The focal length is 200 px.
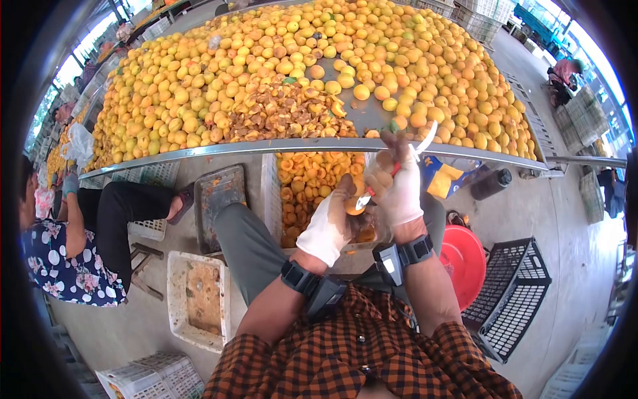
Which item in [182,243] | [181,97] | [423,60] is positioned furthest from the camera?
[182,243]

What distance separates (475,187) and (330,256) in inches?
36.71

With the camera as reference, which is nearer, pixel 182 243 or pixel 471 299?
pixel 471 299

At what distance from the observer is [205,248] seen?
786 mm

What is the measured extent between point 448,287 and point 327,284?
18.8 cm

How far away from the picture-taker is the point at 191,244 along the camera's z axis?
0.792 meters

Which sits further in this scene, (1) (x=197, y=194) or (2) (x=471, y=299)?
(1) (x=197, y=194)

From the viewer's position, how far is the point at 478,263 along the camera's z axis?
0.708 m

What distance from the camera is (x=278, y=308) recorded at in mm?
252

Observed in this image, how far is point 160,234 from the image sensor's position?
779 mm

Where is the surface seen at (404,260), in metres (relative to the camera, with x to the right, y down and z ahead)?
(0.113, 0.094, 0.288)

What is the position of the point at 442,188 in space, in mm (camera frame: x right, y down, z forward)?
(512, -51, 836)

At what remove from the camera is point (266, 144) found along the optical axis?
0.416m

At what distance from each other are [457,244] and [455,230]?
0.271ft

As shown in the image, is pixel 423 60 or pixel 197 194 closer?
pixel 423 60

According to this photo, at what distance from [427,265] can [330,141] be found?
0.989ft

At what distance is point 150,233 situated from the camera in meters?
0.703

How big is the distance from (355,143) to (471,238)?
0.718 metres

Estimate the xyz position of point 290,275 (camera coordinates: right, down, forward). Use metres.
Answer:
(-0.057, 0.109, 0.272)

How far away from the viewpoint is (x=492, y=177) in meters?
0.730

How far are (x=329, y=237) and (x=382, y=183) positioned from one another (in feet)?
0.363

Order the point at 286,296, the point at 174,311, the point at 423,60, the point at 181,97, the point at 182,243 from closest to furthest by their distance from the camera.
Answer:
1. the point at 286,296
2. the point at 181,97
3. the point at 423,60
4. the point at 174,311
5. the point at 182,243

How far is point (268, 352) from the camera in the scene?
202 mm
